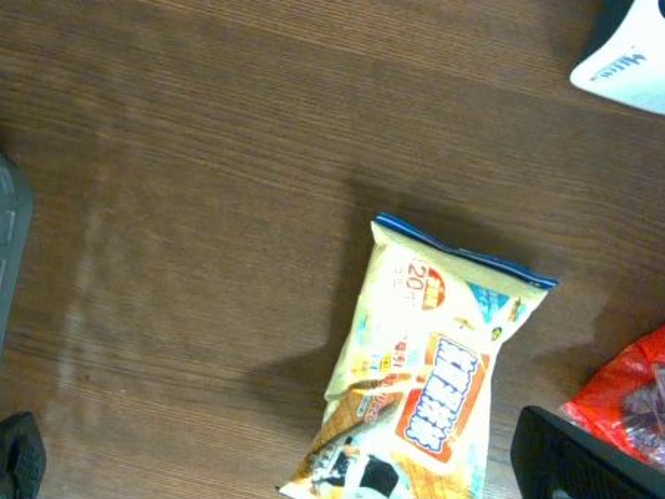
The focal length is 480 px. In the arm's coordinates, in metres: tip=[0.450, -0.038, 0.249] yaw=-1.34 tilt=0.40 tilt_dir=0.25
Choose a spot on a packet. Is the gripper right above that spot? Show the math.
Packet: pixel (390, 473)
Spot straight below the gripper: (283, 292)
Error right in the image ≈ 0.070 m
Error up in the image ≈ -0.112 m
Image right, in the arm's axes = (cos(yaw), sin(yaw)) = (cos(-1.34), sin(-1.34)) = (0.229, -0.973)
Image up, in the arm's axes = (-sin(yaw), cos(yaw)) = (0.973, 0.229)
Move = error right × image right + error up × image up = 0.070 × (0.229, -0.973) + (-0.112) × (0.973, 0.229) = (-0.093, -0.094) m
New position = tip + move = (0.450, -0.038) + (-0.093, -0.094) = (0.357, -0.132) m
Length of the move = √((-0.093)² + (-0.094)²) = 0.132 m
Lined up (within 0.02 m)? 0.132 ≥ 0.02, so no
